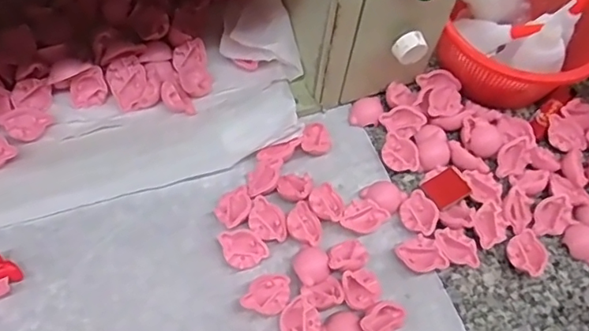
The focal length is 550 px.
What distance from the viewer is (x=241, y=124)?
45.8 centimetres

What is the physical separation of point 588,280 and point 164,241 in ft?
1.083

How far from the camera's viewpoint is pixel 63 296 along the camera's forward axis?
0.386 m

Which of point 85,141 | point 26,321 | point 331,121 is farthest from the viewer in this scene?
point 331,121

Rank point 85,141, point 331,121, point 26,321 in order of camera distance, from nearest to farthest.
point 26,321 < point 85,141 < point 331,121

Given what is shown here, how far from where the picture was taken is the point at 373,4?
0.393 metres

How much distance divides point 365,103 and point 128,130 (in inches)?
8.04

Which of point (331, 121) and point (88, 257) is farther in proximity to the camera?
point (331, 121)

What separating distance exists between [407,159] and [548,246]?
13.1 centimetres

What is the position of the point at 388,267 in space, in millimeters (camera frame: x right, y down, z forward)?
(71, 78, 420)

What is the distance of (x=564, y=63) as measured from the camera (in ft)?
1.568

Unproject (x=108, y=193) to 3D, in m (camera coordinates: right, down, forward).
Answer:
(-0.147, 0.022, 0.425)

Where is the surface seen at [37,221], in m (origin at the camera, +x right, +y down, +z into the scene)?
(-0.197, 0.043, 0.408)

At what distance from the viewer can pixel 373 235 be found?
0.432 m

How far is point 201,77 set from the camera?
46.7 cm

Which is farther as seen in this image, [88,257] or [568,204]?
[568,204]

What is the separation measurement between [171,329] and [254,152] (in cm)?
15.2

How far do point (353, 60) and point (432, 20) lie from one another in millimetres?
68

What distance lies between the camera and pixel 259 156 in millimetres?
452

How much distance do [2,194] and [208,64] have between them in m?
0.195

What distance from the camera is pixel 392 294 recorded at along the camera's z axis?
411 millimetres

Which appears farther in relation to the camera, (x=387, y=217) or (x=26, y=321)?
(x=387, y=217)

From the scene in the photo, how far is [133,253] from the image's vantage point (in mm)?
406
